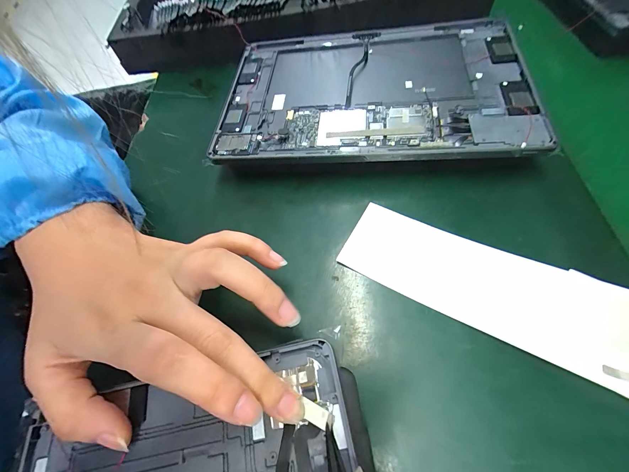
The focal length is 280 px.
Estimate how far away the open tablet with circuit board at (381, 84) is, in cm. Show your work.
Edge pixels: (208, 149), (555, 136)
True size ≈ 29.9 cm
Size in the image = √((555 − 208)² + (149 − 136)²) = 347 px
Depth = focal length × true size / size in the image = 280 × 29.9 / 347 = 24.1 cm
